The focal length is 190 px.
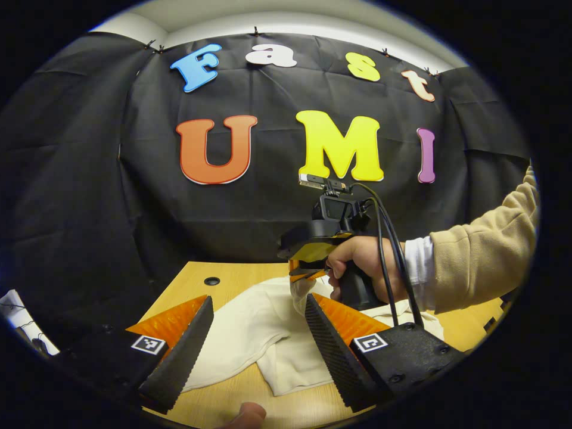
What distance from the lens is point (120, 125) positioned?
45.5 cm

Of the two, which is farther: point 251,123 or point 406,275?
point 251,123

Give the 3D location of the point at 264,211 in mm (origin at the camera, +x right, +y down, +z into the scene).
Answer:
(-72, -13, 632)

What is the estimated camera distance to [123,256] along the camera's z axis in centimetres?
53.6

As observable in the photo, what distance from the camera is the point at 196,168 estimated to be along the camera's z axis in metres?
0.58

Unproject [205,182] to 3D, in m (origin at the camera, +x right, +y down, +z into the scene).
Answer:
(-0.268, -0.127, 0.594)

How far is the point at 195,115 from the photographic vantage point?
556mm

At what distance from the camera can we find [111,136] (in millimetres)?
435

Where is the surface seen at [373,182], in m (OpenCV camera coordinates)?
(0.324, -0.135, 0.642)

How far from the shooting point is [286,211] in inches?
25.07

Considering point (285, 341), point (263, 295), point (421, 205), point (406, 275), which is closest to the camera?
point (406, 275)

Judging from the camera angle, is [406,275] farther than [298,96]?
No

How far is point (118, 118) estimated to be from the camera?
1.435 ft

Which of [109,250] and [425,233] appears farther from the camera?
[425,233]

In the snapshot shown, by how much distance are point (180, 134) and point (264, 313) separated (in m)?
0.70

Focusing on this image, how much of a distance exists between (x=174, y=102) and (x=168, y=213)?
505 millimetres

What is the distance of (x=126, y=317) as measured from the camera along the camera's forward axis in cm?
50.5

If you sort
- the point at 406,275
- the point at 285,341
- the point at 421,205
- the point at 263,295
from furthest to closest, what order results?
the point at 421,205 > the point at 263,295 > the point at 285,341 > the point at 406,275

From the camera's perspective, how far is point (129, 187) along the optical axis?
1.735ft

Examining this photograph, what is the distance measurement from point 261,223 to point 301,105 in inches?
19.92

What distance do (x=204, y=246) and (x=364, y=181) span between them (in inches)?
25.15

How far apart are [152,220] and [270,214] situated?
448 millimetres

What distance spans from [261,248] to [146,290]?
0.58m
